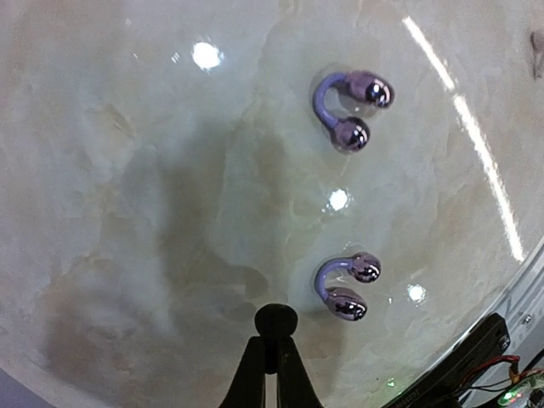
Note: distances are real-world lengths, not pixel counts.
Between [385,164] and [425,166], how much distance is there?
0.87 inches

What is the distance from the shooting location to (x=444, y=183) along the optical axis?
120 mm

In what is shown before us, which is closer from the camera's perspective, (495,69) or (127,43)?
(127,43)

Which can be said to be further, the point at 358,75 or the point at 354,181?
the point at 354,181

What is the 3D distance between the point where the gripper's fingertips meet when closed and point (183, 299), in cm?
4.3

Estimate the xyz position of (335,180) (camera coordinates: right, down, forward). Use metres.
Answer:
(0.025, -0.008, 0.110)

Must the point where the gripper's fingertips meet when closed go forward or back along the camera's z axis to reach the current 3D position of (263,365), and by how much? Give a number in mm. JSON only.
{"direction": "back", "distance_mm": 21}

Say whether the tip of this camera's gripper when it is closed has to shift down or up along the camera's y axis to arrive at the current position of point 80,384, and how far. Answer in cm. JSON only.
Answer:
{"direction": "down", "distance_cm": 5.4}

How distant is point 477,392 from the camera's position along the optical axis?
207 millimetres

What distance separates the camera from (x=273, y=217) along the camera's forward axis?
0.109m

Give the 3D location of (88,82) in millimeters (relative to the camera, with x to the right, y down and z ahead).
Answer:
(-64, -42, 83)

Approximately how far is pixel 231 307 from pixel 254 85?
8.9 cm

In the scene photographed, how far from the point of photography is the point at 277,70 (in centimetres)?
9.4

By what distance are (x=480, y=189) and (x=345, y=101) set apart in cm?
9.3

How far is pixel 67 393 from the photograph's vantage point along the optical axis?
120mm

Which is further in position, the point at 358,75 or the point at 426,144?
the point at 426,144

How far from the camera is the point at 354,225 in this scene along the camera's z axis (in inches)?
4.60

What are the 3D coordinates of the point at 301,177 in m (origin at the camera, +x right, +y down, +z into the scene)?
(0.012, -0.009, 0.107)

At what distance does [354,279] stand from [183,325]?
0.080m

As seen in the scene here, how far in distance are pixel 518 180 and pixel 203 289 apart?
0.608 feet

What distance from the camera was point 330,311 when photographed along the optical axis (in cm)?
12.8

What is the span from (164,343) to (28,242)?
7.7 centimetres

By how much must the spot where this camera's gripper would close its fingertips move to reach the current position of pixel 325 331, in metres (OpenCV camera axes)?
(0.027, 0.012, 0.039)

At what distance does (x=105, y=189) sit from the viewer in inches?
3.75

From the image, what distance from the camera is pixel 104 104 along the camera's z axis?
0.285 feet
